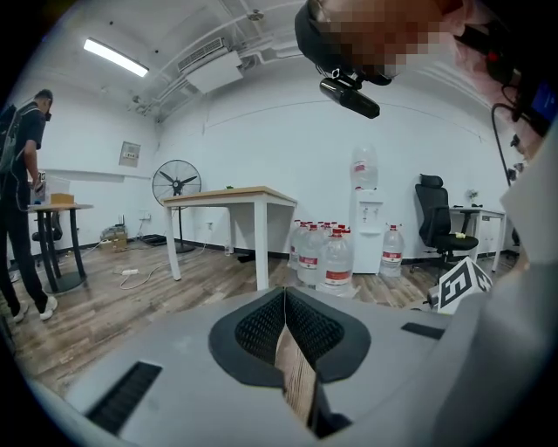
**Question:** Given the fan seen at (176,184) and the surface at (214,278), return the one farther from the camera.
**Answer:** The fan seen at (176,184)

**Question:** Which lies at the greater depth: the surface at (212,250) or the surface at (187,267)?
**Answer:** The surface at (212,250)

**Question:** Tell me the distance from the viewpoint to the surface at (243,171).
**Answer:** ~1.69 m

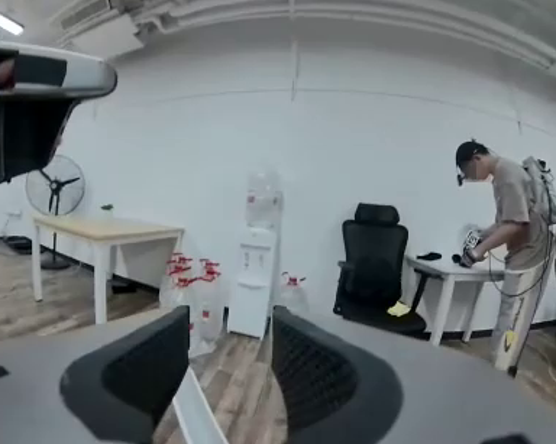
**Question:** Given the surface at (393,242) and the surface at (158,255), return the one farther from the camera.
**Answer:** The surface at (158,255)

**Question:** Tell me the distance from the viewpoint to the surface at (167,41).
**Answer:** ~1.93 m

